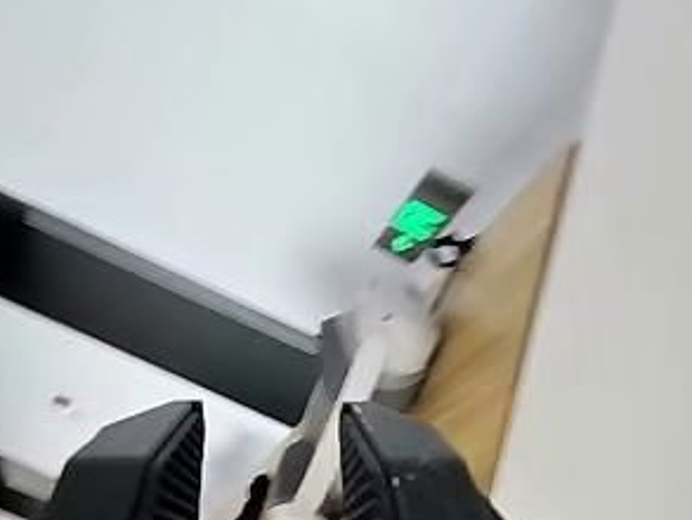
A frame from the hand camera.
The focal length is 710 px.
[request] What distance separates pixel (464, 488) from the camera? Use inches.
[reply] 2.7 inches
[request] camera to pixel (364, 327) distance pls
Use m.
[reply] 0.785 metres
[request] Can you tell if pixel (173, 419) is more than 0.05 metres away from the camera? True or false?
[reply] True
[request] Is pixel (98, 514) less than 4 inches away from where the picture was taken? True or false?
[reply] True
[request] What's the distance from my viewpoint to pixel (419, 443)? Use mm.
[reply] 78 millimetres
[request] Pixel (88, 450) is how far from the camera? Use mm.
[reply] 73 millimetres
